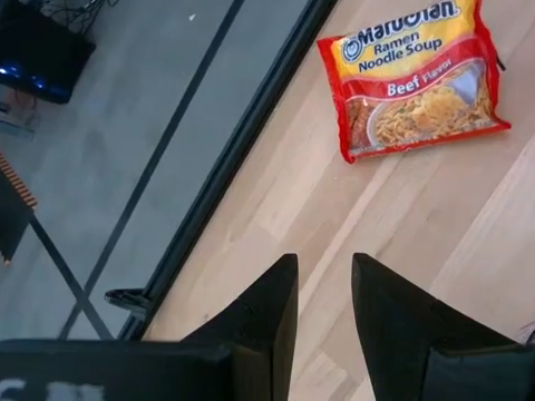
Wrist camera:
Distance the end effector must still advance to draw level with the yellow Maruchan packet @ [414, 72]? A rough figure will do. approx. 0.21 meters
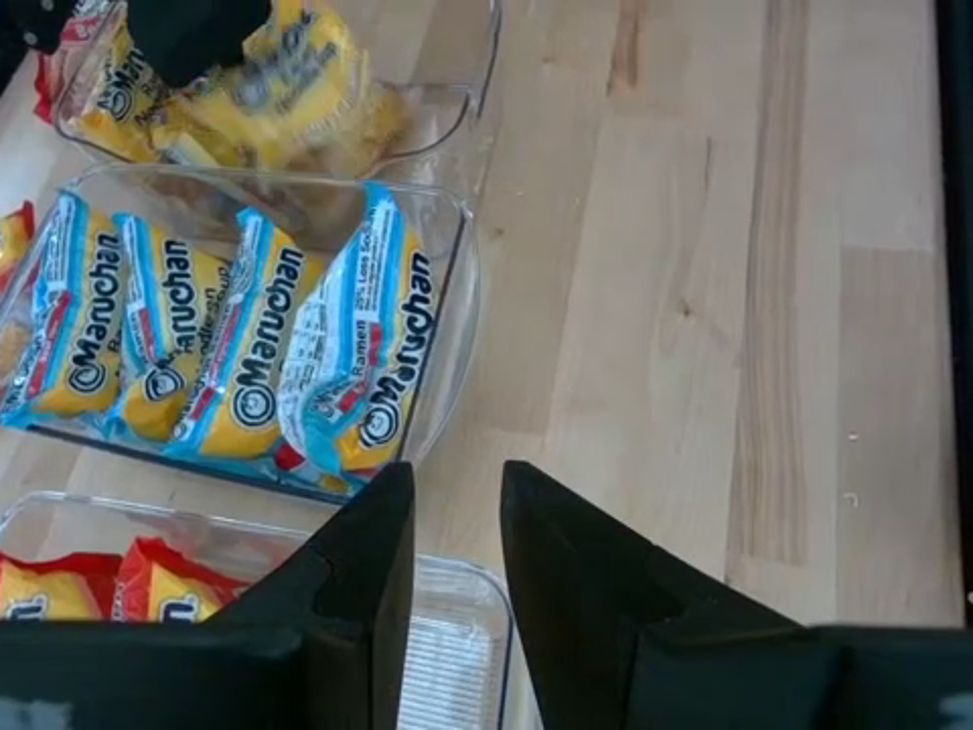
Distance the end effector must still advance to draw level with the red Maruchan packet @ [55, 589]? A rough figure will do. approx. 0.14 meters
